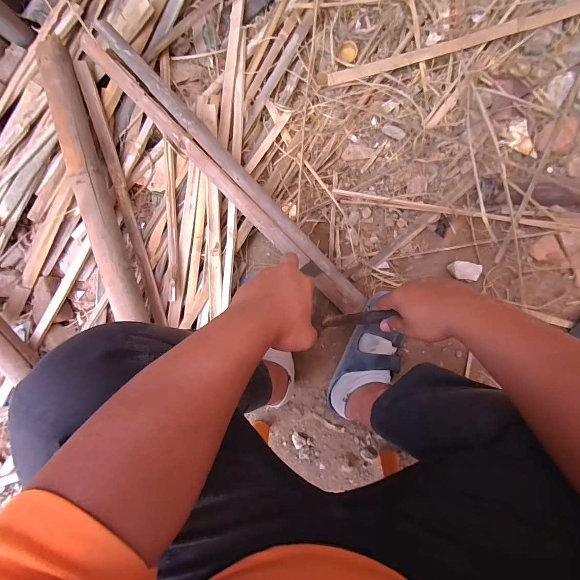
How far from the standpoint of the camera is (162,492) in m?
0.21

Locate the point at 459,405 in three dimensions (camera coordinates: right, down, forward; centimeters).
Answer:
(22.1, 15.0, 40.2)

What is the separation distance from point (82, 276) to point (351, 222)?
1.900 feet

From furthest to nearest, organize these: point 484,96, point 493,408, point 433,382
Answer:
point 484,96 → point 433,382 → point 493,408

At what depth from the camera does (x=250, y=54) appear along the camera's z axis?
1.969ft

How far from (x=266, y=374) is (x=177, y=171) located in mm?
445

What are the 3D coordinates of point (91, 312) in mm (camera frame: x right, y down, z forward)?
(-427, 47, 646)

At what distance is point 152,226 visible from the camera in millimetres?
626

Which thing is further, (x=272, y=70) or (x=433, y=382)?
(x=272, y=70)

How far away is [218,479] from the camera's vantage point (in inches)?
11.55

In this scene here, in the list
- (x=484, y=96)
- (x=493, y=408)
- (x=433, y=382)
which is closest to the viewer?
(x=493, y=408)

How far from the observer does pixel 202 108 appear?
58.3 centimetres

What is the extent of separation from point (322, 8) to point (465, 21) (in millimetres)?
284

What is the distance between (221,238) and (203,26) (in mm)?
441

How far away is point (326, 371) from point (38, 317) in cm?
62.1

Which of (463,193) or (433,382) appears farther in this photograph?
(463,193)

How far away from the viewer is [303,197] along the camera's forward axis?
2.146 ft

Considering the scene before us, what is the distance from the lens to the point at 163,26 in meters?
0.56

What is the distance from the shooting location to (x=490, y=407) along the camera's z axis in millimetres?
361

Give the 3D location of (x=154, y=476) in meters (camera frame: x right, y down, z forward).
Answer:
(-0.090, 0.123, 0.202)

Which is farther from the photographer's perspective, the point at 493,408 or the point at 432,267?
the point at 432,267

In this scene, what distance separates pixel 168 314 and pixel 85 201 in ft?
0.85

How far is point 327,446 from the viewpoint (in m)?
0.66
